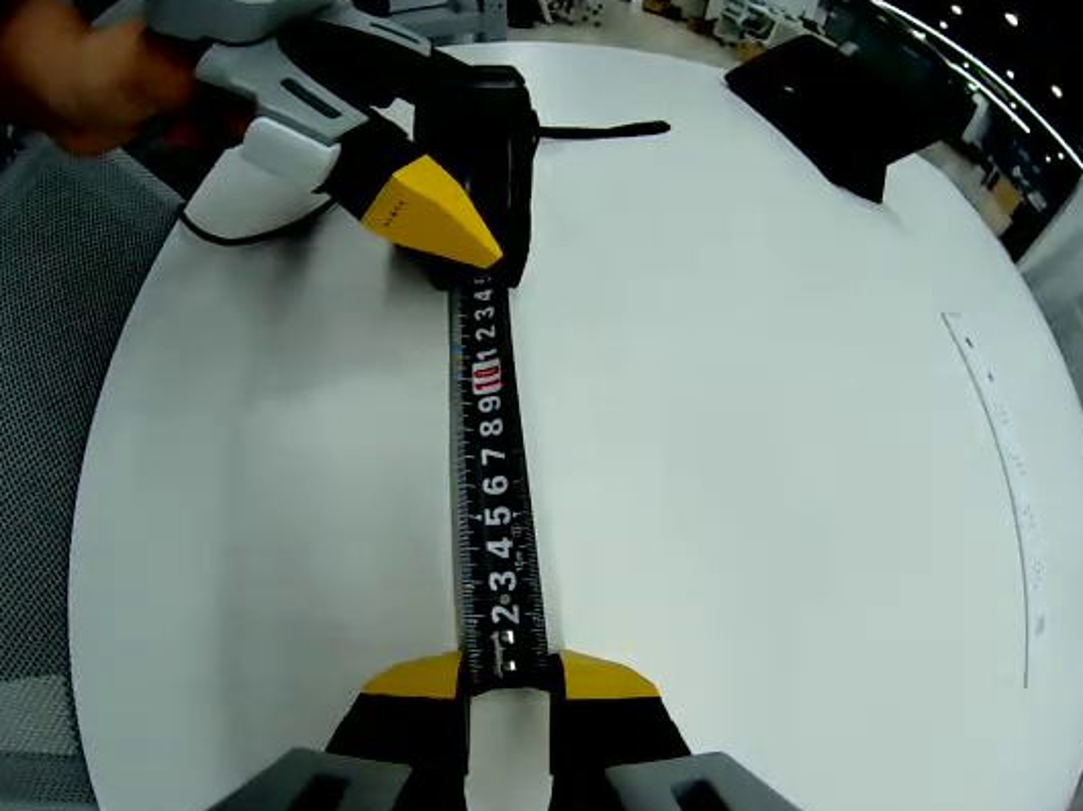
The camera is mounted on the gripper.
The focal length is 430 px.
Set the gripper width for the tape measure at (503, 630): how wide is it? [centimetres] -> Best guess: 2.1cm.
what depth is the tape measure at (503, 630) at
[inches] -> Approximately 4.3in.
